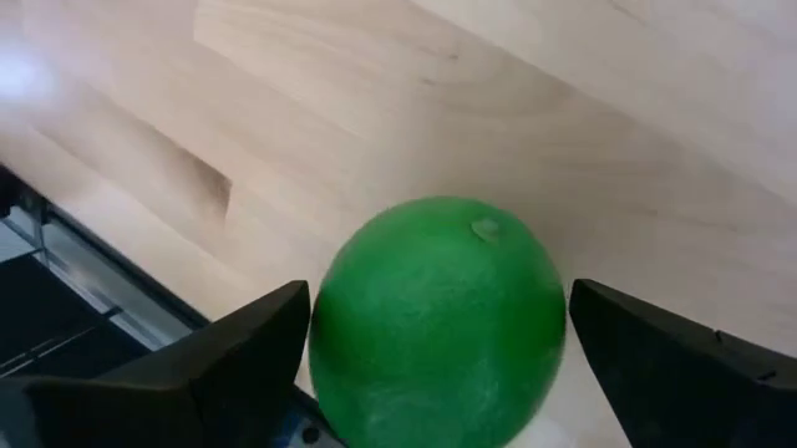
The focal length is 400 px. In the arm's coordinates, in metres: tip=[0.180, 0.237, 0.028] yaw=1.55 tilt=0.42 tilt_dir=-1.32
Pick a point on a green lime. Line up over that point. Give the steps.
Green lime: at (438, 331)
Going straight down, the gripper lands at: (438, 294)
Error right in the picture ≈ 0.007 m
Error up in the picture ≈ 0.006 m (as if seen from straight overhead; perspective puts the point's pixel below the landing spot)
Picture right, in the arm's axes = (cos(yaw), sin(yaw)) = (cos(1.55), sin(1.55)) = (0.021, 1.000)
Picture up, in the arm's axes = (-sin(yaw), cos(yaw)) = (-1.000, 0.021)
Move = error right · picture right + error up · picture up = 0.007 · (0.021, 1.000) + 0.006 · (-1.000, 0.021) = (-0.006, 0.007) m
Goal = tip + move = (0.180, 0.237) + (-0.006, 0.007) = (0.174, 0.244) m
Length of the move = √((-0.006)² + 0.007²) = 0.009 m
Lined up already (within 0.02 m)? 0.009 < 0.02, so yes
